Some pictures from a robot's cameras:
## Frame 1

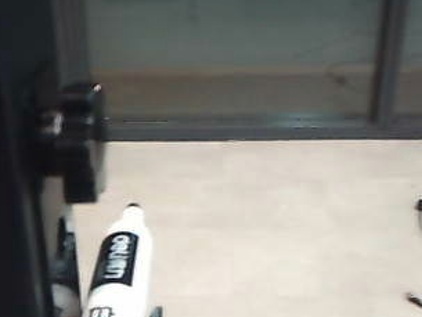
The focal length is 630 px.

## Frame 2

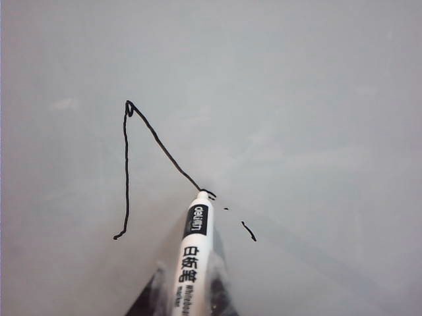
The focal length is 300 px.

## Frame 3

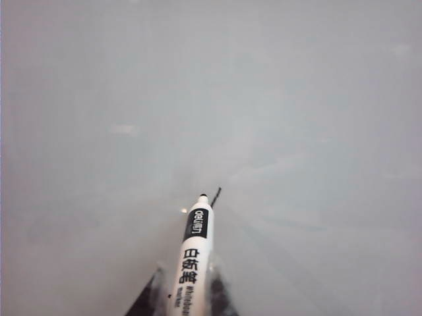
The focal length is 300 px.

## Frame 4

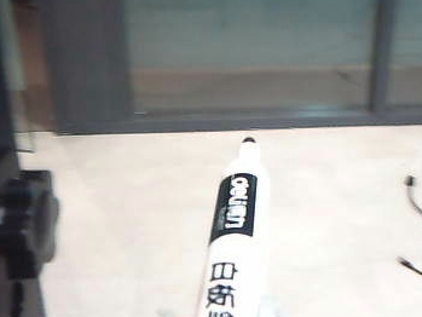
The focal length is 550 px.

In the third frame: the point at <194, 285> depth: 0.09 m.
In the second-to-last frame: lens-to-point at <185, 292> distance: 0.09 m.
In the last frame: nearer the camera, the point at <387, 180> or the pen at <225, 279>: The pen at <225, 279>.
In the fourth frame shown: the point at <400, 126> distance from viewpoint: 2.24 m.
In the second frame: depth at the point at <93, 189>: 0.22 m.
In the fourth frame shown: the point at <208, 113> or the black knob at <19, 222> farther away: The point at <208, 113>.
